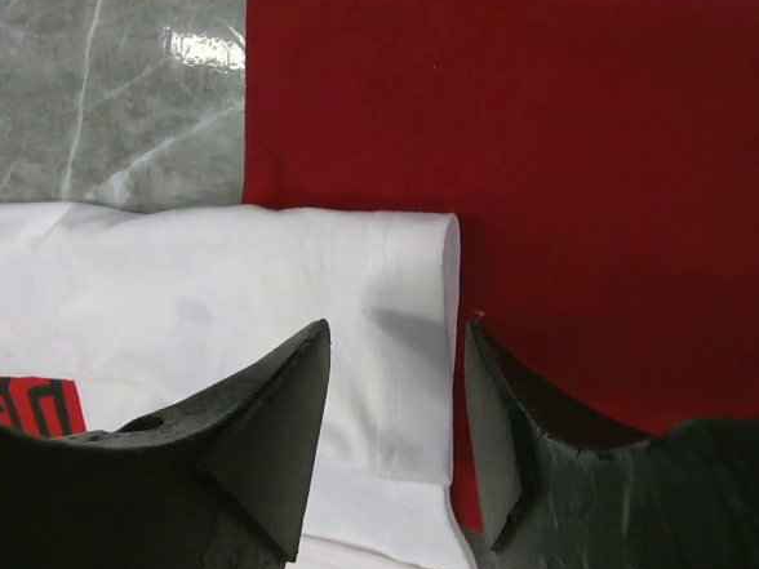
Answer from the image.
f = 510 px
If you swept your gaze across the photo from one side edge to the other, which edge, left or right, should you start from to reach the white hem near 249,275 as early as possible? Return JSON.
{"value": "left"}
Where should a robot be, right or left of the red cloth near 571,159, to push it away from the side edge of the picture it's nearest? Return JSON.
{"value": "right"}
